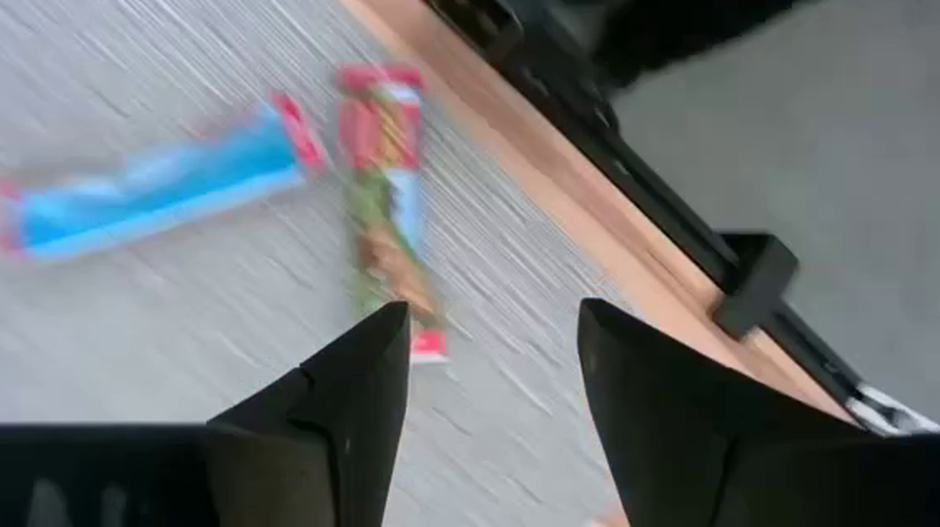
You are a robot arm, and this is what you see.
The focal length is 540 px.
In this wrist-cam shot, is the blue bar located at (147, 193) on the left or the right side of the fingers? Left.
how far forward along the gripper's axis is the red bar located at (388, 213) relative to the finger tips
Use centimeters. 15.4 centimeters.
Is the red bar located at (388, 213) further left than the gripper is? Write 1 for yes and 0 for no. 1
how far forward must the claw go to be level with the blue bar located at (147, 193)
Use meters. 0.146 meters.
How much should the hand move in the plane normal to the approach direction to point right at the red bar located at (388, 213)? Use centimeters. Left by 4.1 centimeters, down by 2.5 centimeters.
